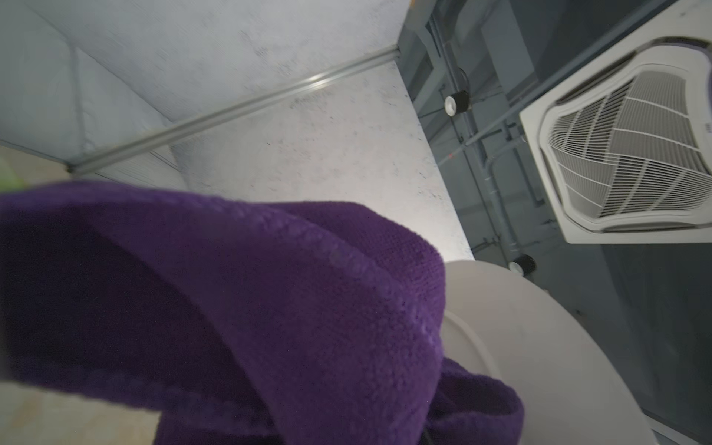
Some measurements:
Prompt: I'm trying to figure out if the point at (135, 70) or the point at (600, 111) is closer to the camera. Which?
A. the point at (135, 70)
B. the point at (600, 111)
Response: A.

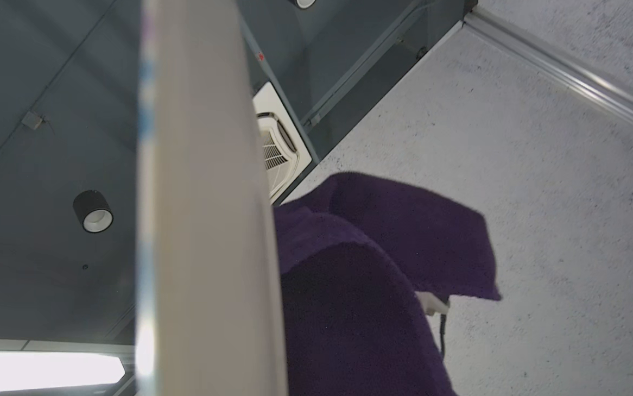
Prompt: I'm trying to figure out if the point at (529, 86) or the point at (77, 44) is closer to the camera. Which?
A. the point at (77, 44)
B. the point at (529, 86)
Response: B.

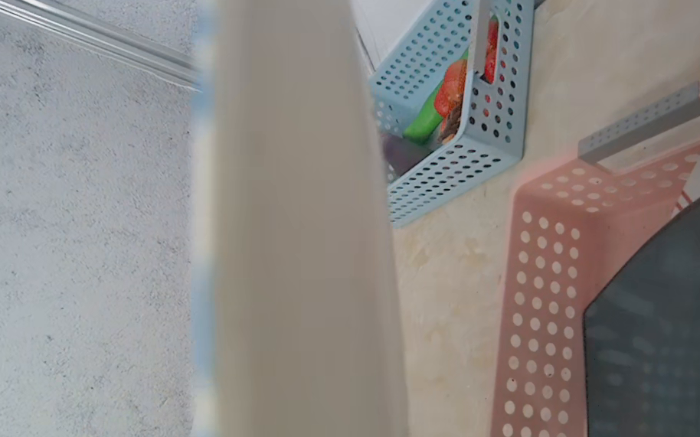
Prompt: I'm trying to figure out if the dark grey plate @ (682, 409) or the point at (531, 51) is closer to the camera. Which?
A. the point at (531, 51)
B. the dark grey plate @ (682, 409)
Response: B.

